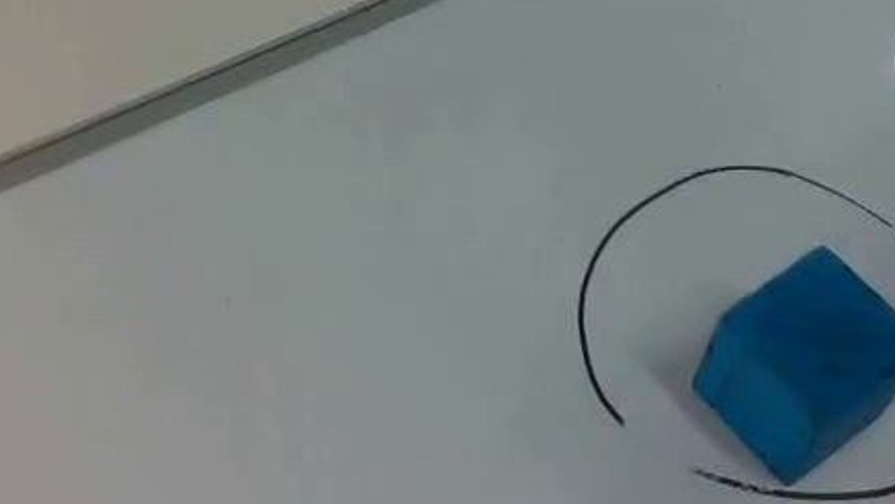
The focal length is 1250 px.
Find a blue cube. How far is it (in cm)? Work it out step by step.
Position in the image: (805, 361)
Opposite edges: (735, 431), (874, 292)
Apparent span = sqrt((874 - 735)^2 + (431 - 292)^2) = 197 px
Physical span: about 6.6 cm
Distance from the camera = focal length * physical span / apparent span = 1250 * 6.6 / 197 = 41.9 cm
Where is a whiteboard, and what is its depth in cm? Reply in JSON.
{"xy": [224, 404], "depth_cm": 43.1}
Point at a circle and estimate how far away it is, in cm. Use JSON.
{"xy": [723, 228], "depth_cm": 48.9}
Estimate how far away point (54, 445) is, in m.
0.419
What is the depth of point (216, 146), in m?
0.499
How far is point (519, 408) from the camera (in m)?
0.437
